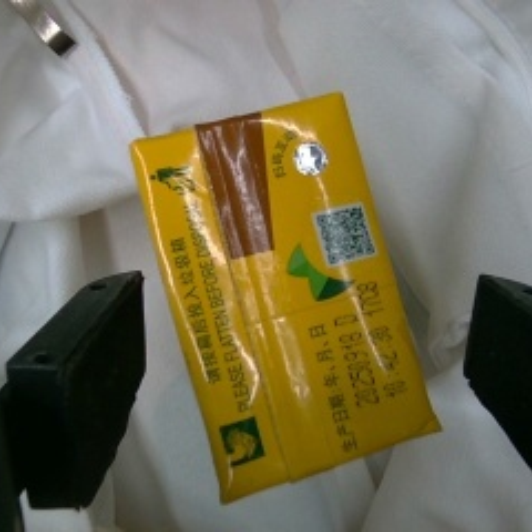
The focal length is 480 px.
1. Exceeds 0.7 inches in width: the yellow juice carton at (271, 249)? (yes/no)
Yes.
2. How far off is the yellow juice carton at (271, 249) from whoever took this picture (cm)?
8.2 centimeters.
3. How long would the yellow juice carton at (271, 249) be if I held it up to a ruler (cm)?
6.1 centimeters.
